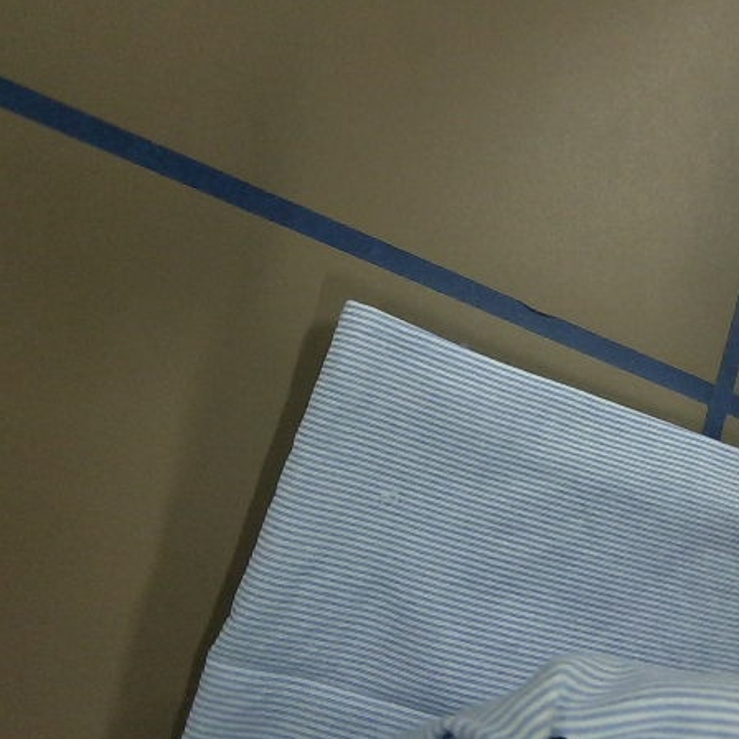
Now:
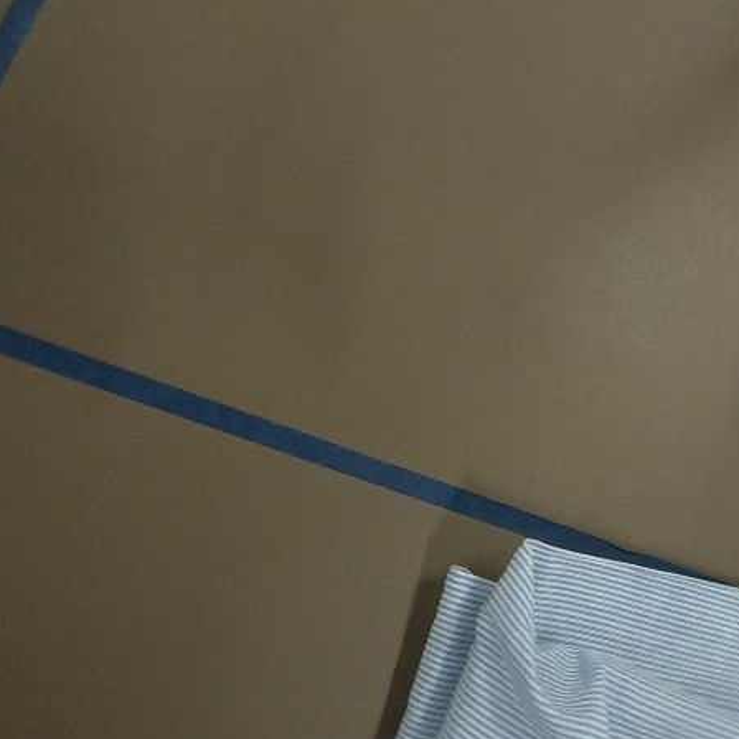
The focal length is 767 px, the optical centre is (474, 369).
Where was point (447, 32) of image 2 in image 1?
out of view
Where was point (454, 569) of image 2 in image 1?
[351, 303]
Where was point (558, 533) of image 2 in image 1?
[463, 285]
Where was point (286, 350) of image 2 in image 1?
[169, 66]
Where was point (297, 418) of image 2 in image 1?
[181, 139]
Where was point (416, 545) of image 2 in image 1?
[311, 285]
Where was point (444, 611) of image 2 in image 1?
[339, 350]
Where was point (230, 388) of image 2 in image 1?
[105, 100]
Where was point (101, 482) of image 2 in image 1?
out of view
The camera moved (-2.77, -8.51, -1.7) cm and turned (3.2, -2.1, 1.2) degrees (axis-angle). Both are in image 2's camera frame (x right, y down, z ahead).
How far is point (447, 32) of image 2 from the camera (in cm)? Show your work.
Same point in image 1: out of view, so can't triangulate
Depth ≈ 34.7 cm
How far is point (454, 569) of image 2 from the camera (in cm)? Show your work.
Same point in image 1: (351, 303)
Lens distortion: small
Without the rotation = (351, 303) rotated by (-3.2, 2.1, -1.2) degrees = (379, 348)
Shift in y = 348 - 569 = -221 px
Pixels from centre = 348 - 369 = -21 px
Depth = (focal length * move down - pixels from centre * move ahead) / shift = (767 * (-8.51) - (-21) * (-1.7)) / (-221) = (-6527.17 - 35.7) / (-221) = -6562.87 / (-221) = 29.7 cm
